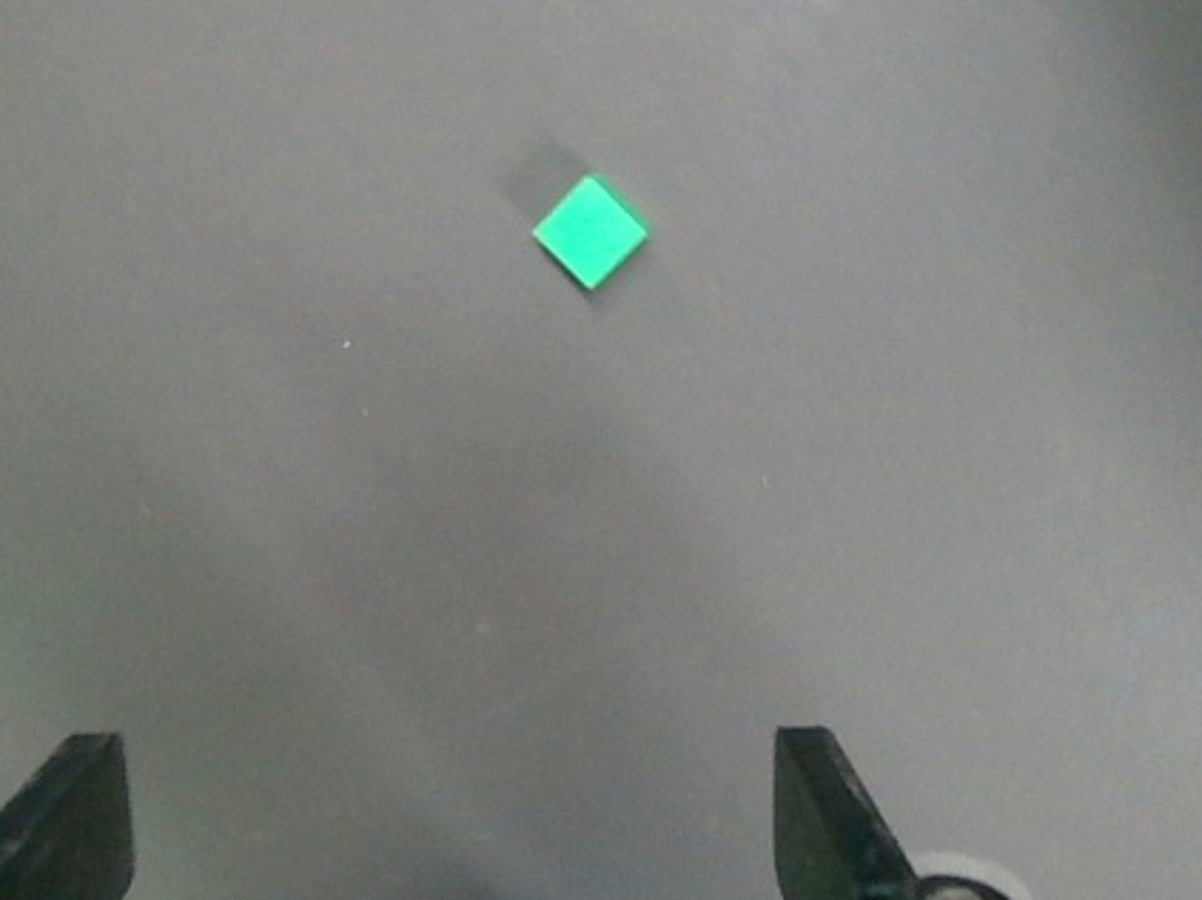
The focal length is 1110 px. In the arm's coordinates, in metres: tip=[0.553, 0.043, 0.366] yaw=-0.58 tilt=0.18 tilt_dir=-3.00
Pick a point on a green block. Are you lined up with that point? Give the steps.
Green block: at (588, 232)
Spot straight below the gripper: (607, 356)
Gap right in the image ≈ -0.008 m
Gap up in the image ≈ 0.059 m
Image right, in the arm's axes = (cos(yaw), sin(yaw)) = (cos(-0.58), sin(-0.58)) = (0.836, -0.548)
Image up, in the arm's axes = (-sin(yaw), cos(yaw)) = (0.548, 0.836)
Move = gap right × image right + gap up × image up = -0.008 × (0.836, -0.548) + 0.059 × (0.548, 0.836) = (0.026, 0.054) m
Goal = tip + move = (0.553, 0.043) + (0.026, 0.054) = (0.579, 0.097) m
Distance to move = √(0.026² + 0.054²) = 0.060 m
Lined up (within 0.02 m)? 0.060 ≥ 0.02, so no
